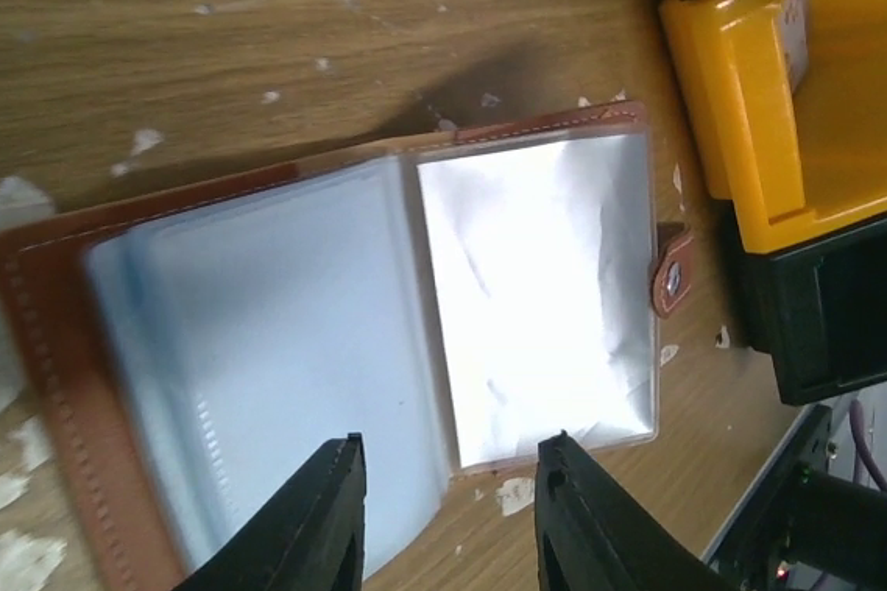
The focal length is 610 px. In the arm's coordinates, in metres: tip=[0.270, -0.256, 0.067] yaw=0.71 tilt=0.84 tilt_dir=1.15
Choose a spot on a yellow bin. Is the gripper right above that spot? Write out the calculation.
Yellow bin: pixel (812, 162)
Where the gripper would land: (293, 404)
Offset right in the image ≈ 0.251 m
Offset up in the image ≈ 0.052 m
Image right, in the arm's axes = (cos(yaw), sin(yaw)) = (cos(0.71), sin(0.71)) = (0.758, 0.652)
Image up, in the arm's axes = (-sin(yaw), cos(yaw)) = (-0.652, 0.758)
Move = offset right * image right + offset up * image up = 0.251 * (0.758, 0.652) + 0.052 * (-0.652, 0.758) = (0.156, 0.203) m
Goal = tip + move = (0.270, -0.256) + (0.156, 0.203) = (0.426, -0.053) m
Length of the move = sqrt(0.156^2 + 0.203^2) = 0.256 m
Lined up (within 0.02 m)? 0.256 >= 0.02, so no
